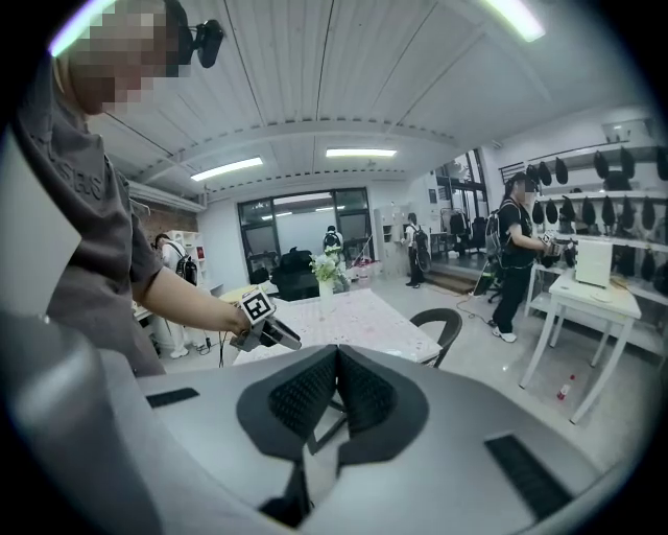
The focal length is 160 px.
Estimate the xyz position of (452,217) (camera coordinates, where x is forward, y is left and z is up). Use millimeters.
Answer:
(4345, -3699, 1663)

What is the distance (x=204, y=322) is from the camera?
303 millimetres

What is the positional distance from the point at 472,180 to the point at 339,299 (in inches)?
290.94

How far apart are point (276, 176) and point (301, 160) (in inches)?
33.75

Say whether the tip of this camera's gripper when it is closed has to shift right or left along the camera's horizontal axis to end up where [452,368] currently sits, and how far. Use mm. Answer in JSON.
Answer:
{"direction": "right", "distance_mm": 995}

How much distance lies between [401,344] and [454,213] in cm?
576.1

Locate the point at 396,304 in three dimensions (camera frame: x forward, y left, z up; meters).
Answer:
(2.537, -0.969, -0.600)

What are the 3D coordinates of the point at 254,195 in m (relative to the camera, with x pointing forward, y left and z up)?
(3.556, 2.165, 1.876)

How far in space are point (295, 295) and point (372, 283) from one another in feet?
8.76

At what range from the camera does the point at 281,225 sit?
3.95 meters

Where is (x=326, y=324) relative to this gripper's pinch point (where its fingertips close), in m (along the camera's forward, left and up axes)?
(0.624, 0.052, -0.213)

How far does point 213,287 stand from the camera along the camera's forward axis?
9.651ft

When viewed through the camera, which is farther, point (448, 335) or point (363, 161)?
point (363, 161)

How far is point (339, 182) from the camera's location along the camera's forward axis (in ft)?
12.79

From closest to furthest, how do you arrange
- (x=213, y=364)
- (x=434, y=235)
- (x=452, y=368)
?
(x=452, y=368) → (x=213, y=364) → (x=434, y=235)

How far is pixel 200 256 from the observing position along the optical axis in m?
3.05

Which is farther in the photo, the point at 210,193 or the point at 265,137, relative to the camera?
the point at 210,193

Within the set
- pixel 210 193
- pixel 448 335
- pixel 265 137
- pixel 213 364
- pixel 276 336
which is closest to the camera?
pixel 276 336

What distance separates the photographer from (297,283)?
145.3cm

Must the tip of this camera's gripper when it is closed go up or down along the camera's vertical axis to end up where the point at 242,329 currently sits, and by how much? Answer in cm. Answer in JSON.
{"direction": "down", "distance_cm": 10.0}

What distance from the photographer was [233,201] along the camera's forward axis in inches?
133.23

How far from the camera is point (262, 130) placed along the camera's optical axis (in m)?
1.62

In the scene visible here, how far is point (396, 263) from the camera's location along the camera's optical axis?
3884mm

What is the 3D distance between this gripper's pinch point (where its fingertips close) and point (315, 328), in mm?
646

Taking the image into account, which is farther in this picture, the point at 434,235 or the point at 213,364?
the point at 434,235

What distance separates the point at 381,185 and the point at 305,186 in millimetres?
2083

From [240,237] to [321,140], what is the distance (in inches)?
117.60
